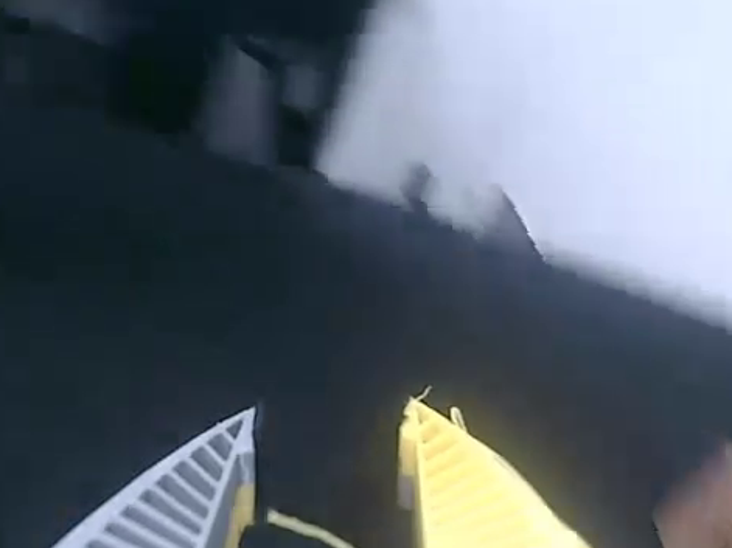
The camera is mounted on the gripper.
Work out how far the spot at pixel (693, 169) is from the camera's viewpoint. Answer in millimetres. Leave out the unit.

1125

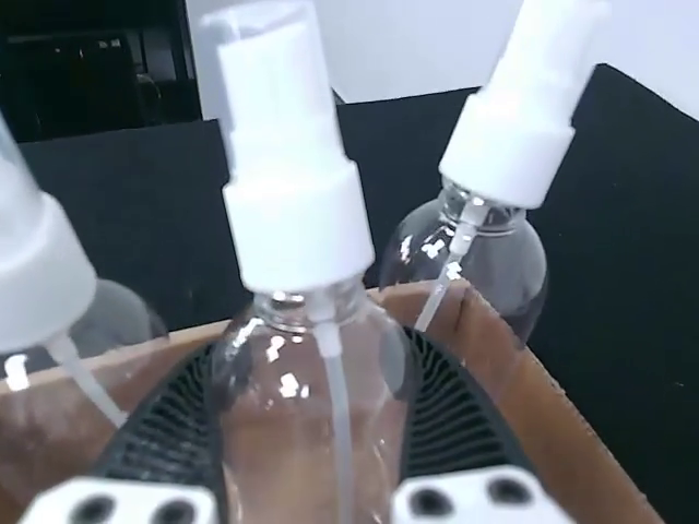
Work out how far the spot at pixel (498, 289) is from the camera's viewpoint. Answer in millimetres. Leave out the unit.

116

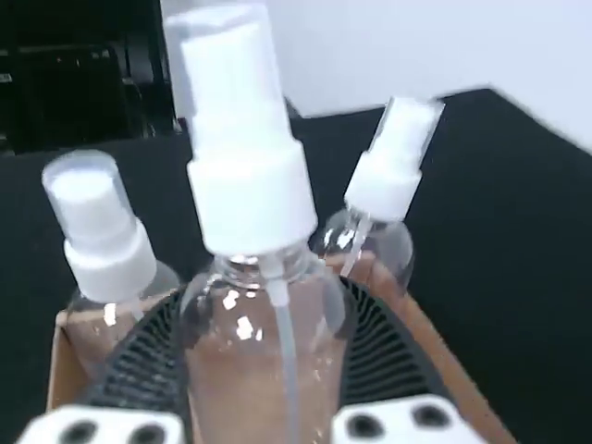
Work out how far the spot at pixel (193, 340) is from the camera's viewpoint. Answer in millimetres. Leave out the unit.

101

